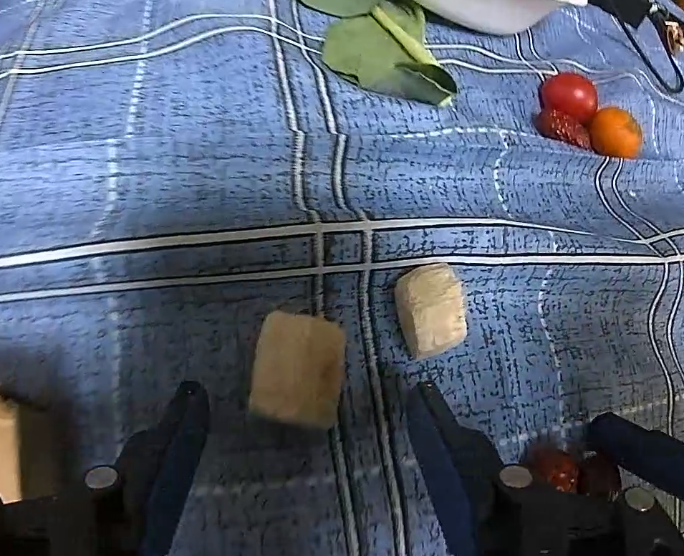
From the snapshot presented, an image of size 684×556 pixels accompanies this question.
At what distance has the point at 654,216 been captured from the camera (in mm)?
191

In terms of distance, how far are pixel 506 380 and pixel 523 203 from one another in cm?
7.5

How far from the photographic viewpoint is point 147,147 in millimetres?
143

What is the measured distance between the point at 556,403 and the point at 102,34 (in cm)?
27.3

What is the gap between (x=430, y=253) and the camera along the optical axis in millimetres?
144

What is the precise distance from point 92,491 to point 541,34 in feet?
1.086

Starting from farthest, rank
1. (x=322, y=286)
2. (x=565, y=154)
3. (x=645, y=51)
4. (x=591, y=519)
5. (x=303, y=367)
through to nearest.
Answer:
(x=645, y=51) → (x=565, y=154) → (x=322, y=286) → (x=303, y=367) → (x=591, y=519)

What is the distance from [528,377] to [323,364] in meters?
0.081

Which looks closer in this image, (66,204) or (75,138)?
(66,204)

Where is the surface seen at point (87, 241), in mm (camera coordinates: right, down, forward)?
(-80, -11, 122)

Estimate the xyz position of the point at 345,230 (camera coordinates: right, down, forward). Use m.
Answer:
(0.001, -0.015, 0.135)

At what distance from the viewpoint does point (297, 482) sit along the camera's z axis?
12.4 cm

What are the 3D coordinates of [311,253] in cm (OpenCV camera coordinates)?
(-0.9, -0.8, 13.5)

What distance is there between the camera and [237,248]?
5.05 inches

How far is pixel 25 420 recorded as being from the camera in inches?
3.43

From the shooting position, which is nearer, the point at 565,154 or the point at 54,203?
the point at 54,203

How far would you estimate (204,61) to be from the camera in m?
0.177

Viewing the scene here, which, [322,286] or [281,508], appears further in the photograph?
[322,286]

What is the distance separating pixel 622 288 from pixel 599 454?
2.81 inches

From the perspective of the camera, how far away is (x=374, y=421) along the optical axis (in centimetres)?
13.5

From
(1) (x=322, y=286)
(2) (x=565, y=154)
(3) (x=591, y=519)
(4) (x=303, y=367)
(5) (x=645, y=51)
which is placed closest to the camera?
(3) (x=591, y=519)

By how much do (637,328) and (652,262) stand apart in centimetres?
3.2

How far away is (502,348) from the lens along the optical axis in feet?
0.497
